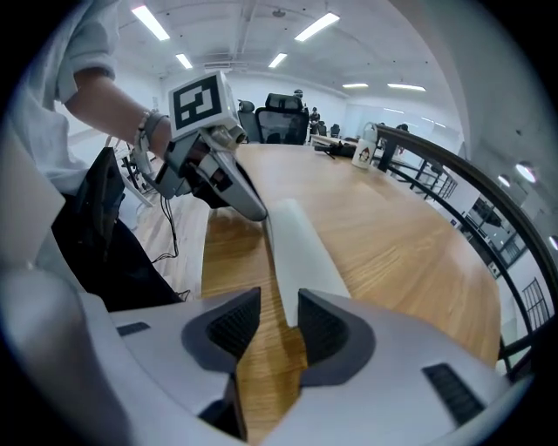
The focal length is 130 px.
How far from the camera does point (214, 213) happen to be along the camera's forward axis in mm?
209

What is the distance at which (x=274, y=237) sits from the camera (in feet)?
0.540

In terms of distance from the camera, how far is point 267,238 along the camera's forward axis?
0.182 meters

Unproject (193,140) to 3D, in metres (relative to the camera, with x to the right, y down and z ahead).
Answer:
(-0.090, -0.084, 0.108)

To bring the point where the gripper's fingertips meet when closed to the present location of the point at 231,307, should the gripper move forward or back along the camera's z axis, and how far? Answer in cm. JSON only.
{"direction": "back", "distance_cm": 3.5}

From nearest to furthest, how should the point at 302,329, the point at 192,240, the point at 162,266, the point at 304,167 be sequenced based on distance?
1. the point at 302,329
2. the point at 304,167
3. the point at 162,266
4. the point at 192,240

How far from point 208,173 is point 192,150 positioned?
0.108 feet

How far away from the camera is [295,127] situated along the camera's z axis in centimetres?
111.0

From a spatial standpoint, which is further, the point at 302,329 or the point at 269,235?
the point at 269,235

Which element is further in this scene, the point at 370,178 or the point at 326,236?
the point at 370,178

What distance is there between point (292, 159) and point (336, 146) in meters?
0.340

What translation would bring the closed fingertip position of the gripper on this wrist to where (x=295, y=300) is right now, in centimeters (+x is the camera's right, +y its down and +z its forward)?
(2.2, 2.9, 1.8)

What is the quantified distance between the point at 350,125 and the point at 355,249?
6.643 meters

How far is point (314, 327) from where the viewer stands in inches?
3.06

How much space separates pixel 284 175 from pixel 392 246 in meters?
0.316

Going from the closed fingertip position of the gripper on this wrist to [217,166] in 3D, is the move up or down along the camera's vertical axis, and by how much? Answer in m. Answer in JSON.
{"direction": "up", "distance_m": 0.117}

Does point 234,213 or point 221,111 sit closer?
point 221,111

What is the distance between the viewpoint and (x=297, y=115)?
3.459 feet

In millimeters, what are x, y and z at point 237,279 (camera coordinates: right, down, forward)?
(-47, 63, 133)

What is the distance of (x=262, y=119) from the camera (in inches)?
40.43

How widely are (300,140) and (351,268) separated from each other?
4.431ft

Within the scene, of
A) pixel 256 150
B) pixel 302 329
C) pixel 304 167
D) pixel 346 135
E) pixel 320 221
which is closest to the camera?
pixel 302 329

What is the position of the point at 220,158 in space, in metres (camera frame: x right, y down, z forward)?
(-0.068, -0.071, 0.132)

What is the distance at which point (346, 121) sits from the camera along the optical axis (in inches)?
180.51

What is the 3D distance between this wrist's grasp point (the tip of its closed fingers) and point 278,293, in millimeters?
30

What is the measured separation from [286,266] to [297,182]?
253 mm

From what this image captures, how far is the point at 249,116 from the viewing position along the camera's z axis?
1267 millimetres
